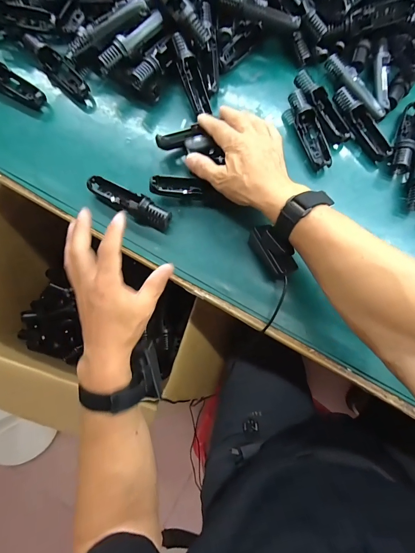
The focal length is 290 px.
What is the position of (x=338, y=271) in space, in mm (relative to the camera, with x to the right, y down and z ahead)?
(133, -5, 292)

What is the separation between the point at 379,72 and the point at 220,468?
0.683 m

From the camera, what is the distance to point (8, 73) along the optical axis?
42.4 cm

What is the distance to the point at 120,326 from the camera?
313mm

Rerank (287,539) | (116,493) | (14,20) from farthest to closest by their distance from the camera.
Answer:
(14,20) > (116,493) > (287,539)

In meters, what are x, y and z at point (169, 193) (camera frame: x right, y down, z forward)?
(-0.050, -0.109, 0.379)

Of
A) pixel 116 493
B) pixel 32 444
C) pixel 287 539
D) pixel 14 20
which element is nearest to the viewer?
pixel 287 539

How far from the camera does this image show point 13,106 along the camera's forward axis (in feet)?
1.424

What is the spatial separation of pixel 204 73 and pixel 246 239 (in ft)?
0.898

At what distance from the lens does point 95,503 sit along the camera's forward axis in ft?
1.017

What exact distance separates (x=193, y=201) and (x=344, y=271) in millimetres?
221

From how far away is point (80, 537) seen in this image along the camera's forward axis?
30.0cm

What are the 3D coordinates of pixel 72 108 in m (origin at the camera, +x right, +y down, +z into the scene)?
(-0.206, -0.256, 0.438)

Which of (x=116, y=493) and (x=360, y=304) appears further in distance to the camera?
(x=116, y=493)

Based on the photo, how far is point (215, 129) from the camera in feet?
1.180

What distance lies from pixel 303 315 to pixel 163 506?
0.985m

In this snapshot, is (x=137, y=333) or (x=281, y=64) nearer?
(x=137, y=333)

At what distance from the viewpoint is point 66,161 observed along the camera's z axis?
1.381 feet

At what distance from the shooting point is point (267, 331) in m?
0.372

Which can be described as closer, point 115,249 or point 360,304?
point 360,304

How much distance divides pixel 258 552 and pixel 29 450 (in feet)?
3.624

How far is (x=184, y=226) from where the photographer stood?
40.5 centimetres

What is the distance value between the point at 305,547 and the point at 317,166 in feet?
1.400
